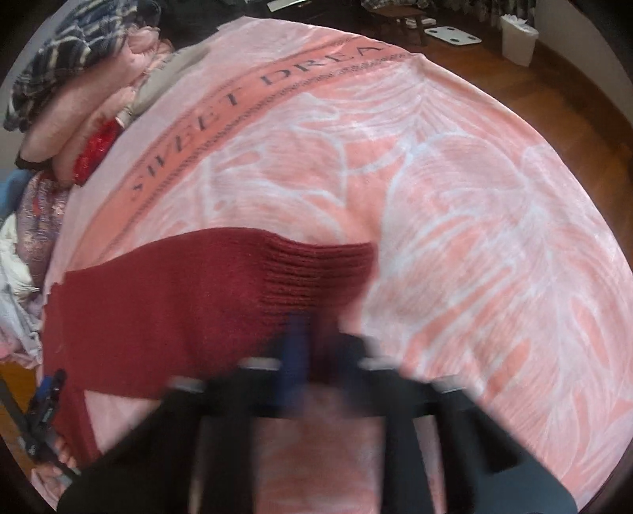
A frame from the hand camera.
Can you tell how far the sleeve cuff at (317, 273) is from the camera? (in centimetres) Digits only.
13.1
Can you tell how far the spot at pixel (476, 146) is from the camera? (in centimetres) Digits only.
13.2
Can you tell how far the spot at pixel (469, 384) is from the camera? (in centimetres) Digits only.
9.5
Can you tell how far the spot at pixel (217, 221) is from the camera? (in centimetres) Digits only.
17.0
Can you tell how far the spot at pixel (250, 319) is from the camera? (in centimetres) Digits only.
13.1
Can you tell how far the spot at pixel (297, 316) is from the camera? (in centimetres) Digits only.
12.7
